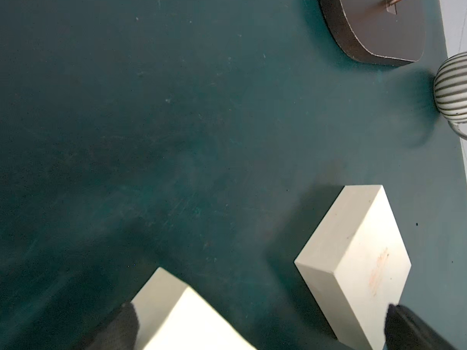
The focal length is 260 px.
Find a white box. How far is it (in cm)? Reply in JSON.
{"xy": [352, 262], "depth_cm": 17.8}
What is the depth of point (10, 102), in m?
0.098
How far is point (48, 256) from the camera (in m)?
0.104
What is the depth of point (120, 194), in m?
0.121
